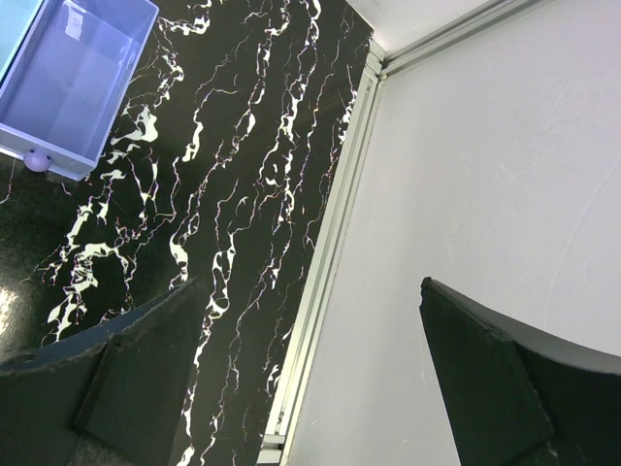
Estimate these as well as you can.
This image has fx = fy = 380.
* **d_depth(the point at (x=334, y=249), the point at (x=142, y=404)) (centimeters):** 51
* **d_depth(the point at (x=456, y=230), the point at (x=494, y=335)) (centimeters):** 39
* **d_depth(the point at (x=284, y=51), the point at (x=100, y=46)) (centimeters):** 15
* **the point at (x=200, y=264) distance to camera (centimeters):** 44
